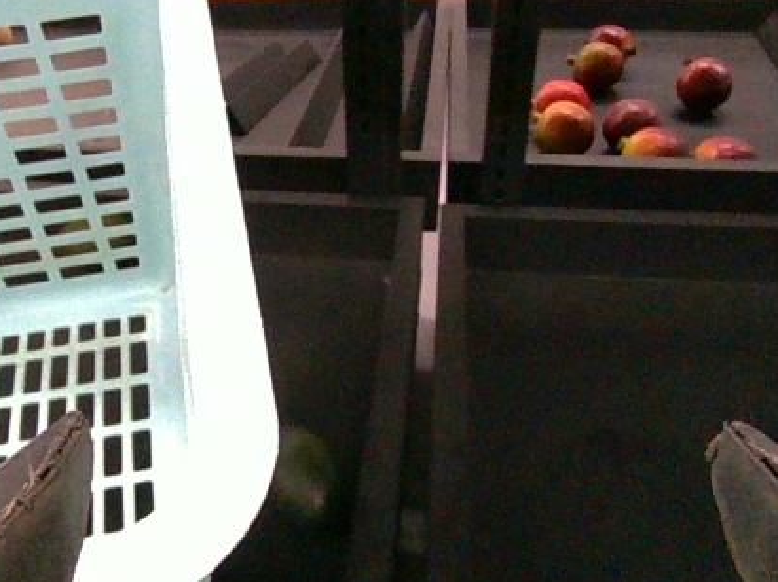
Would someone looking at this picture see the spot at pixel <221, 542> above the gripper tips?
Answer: no
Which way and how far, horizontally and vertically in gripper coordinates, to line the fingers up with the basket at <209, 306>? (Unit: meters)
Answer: left by 0.040, down by 0.029
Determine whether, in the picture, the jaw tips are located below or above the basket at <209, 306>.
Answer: below
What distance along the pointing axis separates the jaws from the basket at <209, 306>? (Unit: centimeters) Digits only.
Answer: 8.1
